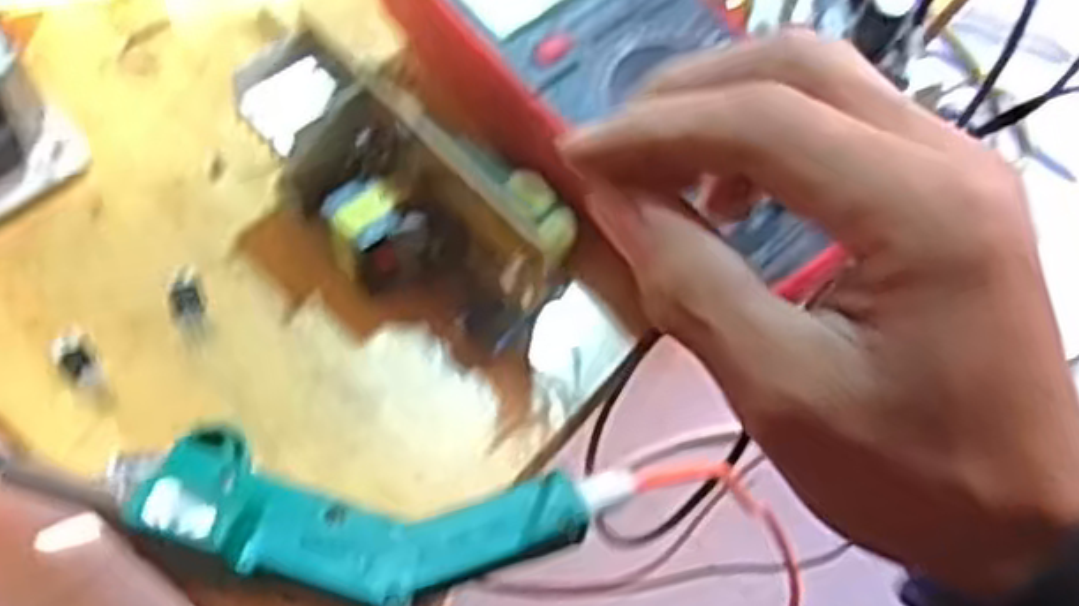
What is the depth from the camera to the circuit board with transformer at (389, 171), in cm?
39.9
